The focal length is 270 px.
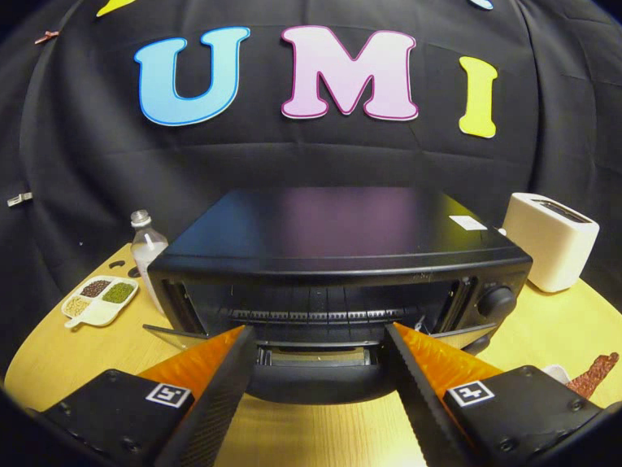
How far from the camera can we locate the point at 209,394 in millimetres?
73

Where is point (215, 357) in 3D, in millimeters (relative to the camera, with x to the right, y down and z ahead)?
(-44, 66, 104)

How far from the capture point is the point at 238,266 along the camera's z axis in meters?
0.188

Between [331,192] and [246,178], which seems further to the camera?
[246,178]

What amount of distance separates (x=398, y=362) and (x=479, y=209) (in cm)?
82.6

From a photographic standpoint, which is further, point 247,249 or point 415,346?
point 247,249

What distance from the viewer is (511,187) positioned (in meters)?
0.722

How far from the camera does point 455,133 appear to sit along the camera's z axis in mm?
625

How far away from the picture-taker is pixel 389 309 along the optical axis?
33.0 centimetres

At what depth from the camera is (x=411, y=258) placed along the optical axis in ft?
0.624

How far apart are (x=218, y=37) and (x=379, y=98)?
0.459 meters

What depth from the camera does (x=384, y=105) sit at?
1.905 feet

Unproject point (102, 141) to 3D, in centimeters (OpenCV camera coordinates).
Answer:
(-58.0, -28.0, 52.3)

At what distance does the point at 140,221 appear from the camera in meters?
0.305

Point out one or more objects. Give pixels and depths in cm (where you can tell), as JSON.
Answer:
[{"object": "wooden table", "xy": [311, 441]}, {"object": "white sticker", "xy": [467, 222], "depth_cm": 24.3}, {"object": "single black toaster oven", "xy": [345, 263], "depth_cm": 18.9}]

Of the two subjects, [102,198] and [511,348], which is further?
[102,198]

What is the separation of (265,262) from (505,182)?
2.915 ft

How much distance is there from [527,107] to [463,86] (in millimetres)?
316
